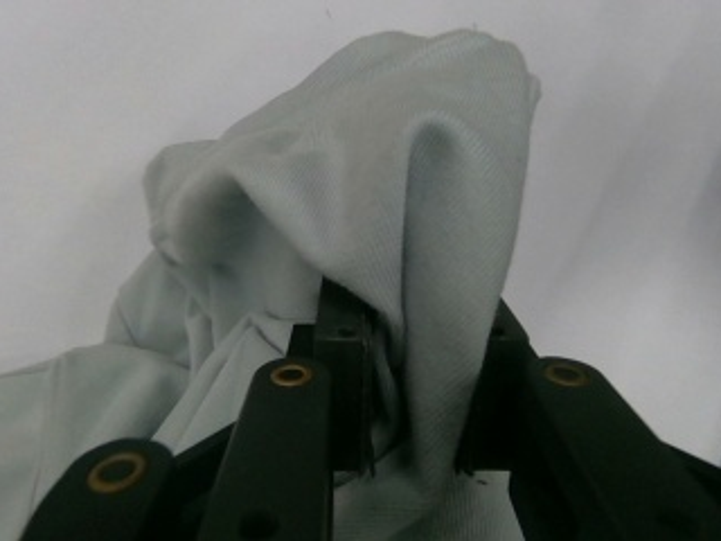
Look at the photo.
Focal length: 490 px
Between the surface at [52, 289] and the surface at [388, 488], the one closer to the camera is the surface at [388, 488].
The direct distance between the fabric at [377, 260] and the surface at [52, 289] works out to 18 cm.
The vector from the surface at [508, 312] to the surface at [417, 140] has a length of 4 cm.
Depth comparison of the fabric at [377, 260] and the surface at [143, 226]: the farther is the surface at [143, 226].
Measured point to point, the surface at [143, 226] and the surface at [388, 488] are 17 cm apart.
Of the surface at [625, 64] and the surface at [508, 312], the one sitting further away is the surface at [625, 64].
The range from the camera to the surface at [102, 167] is 22 cm.
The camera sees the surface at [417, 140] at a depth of 8 cm.
